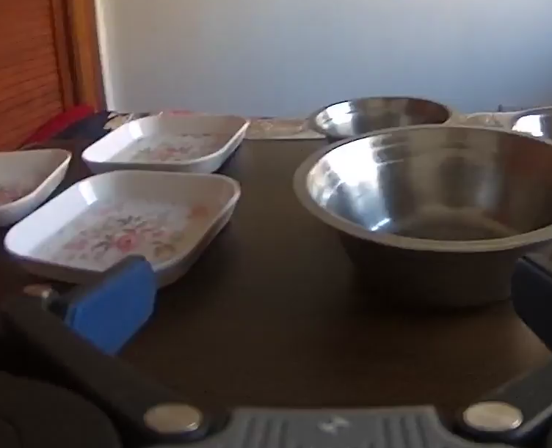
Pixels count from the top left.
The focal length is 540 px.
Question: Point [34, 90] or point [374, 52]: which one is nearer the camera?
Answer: Point [34, 90].

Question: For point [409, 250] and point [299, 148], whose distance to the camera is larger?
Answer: Point [299, 148].

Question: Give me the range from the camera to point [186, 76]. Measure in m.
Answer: Roughly 2.28 m.

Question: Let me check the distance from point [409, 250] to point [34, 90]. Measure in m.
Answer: Roughly 1.25 m.

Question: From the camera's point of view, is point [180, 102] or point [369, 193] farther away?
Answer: Point [180, 102].

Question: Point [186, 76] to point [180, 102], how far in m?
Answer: Roughly 0.12 m.

